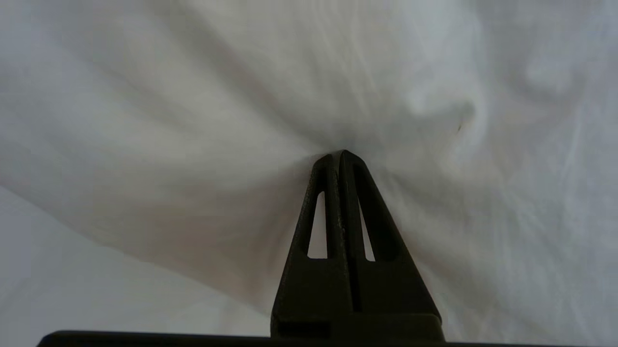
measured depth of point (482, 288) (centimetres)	16.7
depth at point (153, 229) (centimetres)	16.6
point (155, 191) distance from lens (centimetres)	15.6
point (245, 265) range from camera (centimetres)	17.4
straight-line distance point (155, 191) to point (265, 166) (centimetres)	5.8
